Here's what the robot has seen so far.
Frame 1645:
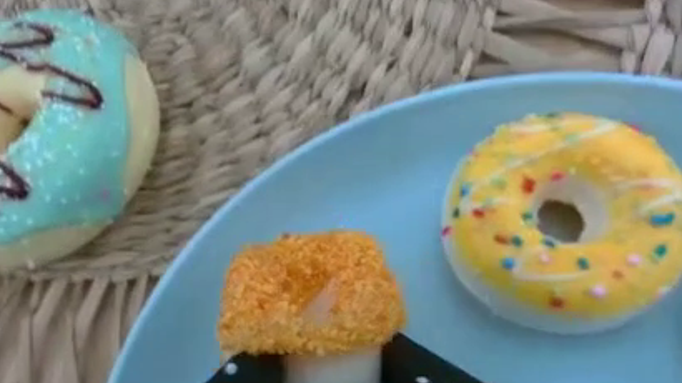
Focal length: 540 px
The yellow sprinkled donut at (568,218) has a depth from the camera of 11.0 centimeters.
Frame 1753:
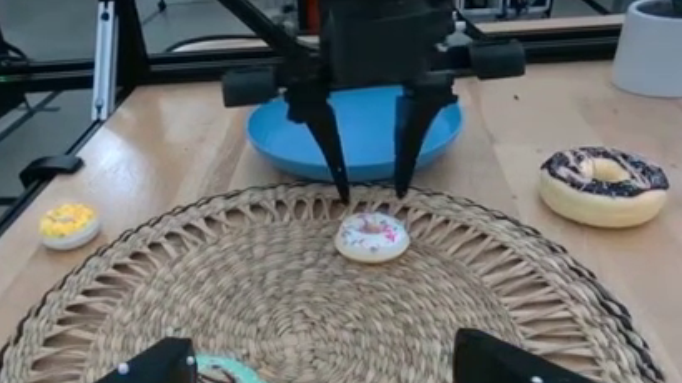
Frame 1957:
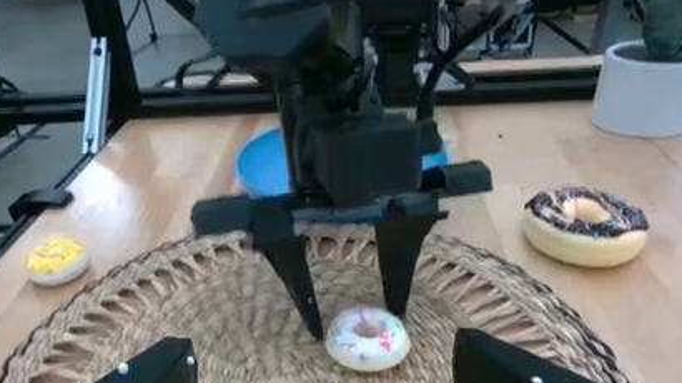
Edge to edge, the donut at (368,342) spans 4.7 centimeters.
